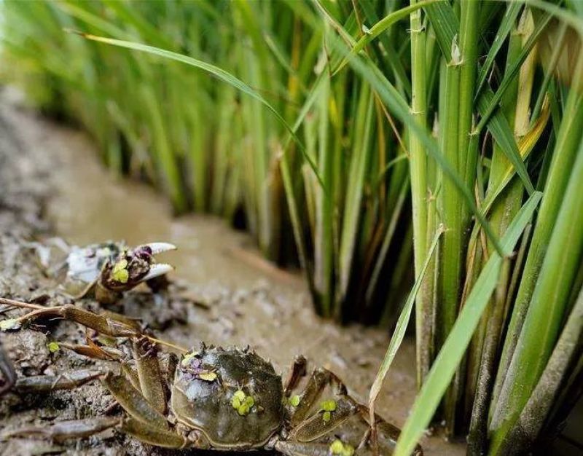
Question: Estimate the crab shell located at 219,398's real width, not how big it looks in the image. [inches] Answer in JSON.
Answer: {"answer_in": 2.5}

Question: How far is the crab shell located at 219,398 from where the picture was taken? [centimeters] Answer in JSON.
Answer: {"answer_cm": 46.6}

